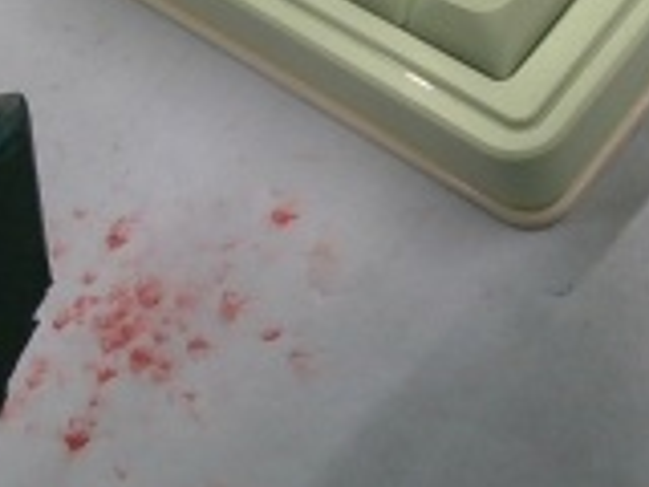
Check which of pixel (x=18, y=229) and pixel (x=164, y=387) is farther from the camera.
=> pixel (x=164, y=387)
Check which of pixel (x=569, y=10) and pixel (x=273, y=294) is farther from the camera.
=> pixel (x=273, y=294)
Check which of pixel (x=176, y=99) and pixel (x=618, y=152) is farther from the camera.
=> pixel (x=176, y=99)
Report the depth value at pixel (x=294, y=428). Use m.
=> 0.135
